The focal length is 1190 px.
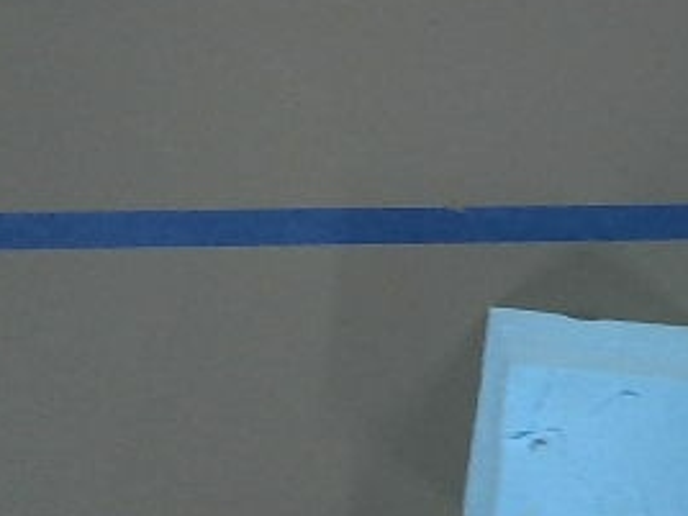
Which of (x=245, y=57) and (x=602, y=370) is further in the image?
(x=245, y=57)

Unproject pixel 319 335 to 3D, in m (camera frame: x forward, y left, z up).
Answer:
(0.332, 0.006, -0.021)

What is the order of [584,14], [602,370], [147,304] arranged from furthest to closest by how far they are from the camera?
[147,304], [584,14], [602,370]

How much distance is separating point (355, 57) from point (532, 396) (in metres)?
0.104

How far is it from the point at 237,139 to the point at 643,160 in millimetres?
110

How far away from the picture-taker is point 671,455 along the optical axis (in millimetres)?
272

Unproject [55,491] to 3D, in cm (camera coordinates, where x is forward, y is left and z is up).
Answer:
(34.4, 7.7, -6.2)

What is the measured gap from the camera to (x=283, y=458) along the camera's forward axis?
0.339 metres

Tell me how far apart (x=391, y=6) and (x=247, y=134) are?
5.1 centimetres

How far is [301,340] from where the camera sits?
333 mm

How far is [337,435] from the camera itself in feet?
1.106

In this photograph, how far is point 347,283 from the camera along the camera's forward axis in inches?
12.95

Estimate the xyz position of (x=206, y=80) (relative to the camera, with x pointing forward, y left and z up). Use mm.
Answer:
(320, 36, 47)

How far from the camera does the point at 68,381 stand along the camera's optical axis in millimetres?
338

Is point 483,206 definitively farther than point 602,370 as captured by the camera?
Yes

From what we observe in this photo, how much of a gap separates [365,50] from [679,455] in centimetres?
13.1

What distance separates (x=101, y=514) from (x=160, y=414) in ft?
0.105

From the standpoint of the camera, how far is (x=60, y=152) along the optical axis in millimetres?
326

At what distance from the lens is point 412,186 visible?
1.059ft

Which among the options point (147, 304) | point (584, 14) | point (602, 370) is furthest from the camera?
point (147, 304)

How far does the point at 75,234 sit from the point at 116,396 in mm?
45

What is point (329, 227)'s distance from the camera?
0.326 metres

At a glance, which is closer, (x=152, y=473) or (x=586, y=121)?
(x=586, y=121)
